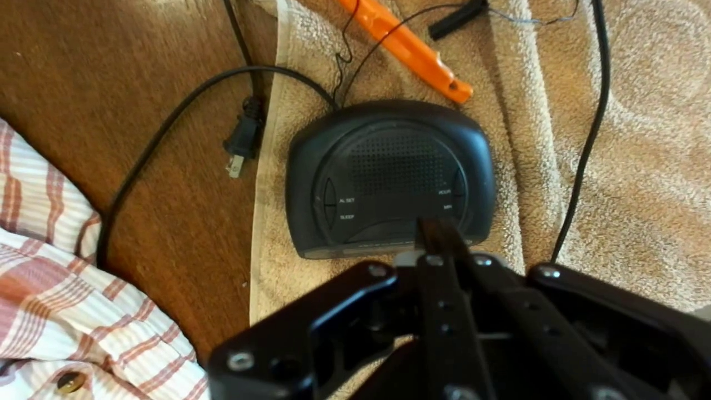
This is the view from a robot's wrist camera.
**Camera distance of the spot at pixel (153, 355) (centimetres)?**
In this image, the depth of the spot at pixel (153, 355) is roughly 29.5 centimetres.

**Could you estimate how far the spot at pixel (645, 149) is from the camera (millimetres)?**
Looking through the camera, the spot at pixel (645, 149) is about 310 millimetres away.

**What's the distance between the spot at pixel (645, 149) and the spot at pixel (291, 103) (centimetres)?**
The direct distance between the spot at pixel (645, 149) and the spot at pixel (291, 103) works out to 26.6 centimetres.

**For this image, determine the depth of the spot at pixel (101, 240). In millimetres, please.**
The spot at pixel (101, 240) is at a depth of 287 millimetres.

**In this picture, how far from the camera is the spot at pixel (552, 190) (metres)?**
From the viewpoint of this photo, the spot at pixel (552, 190) is 0.287 metres away.

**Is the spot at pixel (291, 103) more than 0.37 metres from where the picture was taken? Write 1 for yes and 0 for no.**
0

